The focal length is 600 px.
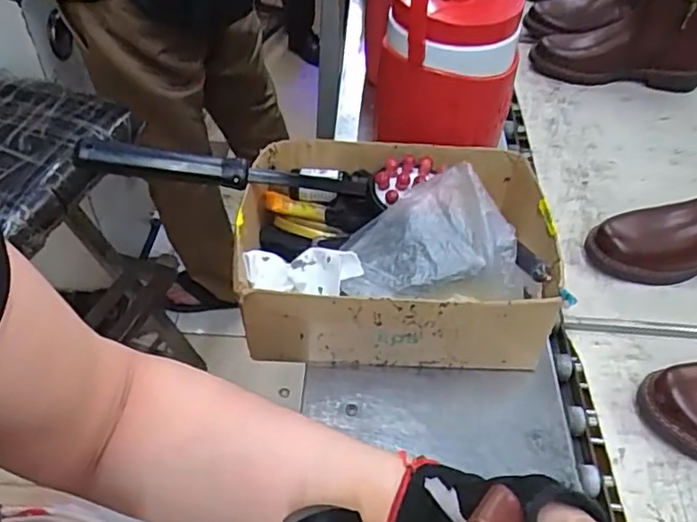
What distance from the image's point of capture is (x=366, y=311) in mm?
481

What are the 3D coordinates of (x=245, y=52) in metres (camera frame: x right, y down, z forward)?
(-0.192, -0.390, 1.122)

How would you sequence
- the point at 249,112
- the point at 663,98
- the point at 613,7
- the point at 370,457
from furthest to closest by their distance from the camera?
the point at 249,112
the point at 613,7
the point at 663,98
the point at 370,457

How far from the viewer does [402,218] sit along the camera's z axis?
52.9cm

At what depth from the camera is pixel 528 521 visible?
0.600ft

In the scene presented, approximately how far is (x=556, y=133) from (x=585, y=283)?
276 millimetres

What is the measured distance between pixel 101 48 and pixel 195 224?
46.4 centimetres

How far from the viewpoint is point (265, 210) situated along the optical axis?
608mm

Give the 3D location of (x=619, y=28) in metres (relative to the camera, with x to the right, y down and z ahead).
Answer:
(0.413, -0.354, 0.915)

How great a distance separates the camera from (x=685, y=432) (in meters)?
0.517

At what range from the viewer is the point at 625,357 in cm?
60.6

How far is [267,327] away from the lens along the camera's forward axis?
50.7cm

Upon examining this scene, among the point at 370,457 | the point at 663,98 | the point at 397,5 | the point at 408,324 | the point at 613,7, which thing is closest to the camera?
the point at 370,457

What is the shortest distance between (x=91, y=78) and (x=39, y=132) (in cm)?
27.8

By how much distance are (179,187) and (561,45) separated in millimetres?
793

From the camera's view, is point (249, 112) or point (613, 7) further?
point (249, 112)

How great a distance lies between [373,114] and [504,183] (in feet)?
0.969

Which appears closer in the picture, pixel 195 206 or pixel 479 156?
pixel 479 156

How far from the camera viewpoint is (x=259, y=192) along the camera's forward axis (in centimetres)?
59.1

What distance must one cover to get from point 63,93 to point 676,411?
86.9 centimetres

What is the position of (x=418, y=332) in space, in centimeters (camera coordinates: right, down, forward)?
(5.8, 6.0, 49.9)

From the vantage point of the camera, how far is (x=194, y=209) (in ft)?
4.273

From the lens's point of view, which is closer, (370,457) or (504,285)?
(370,457)
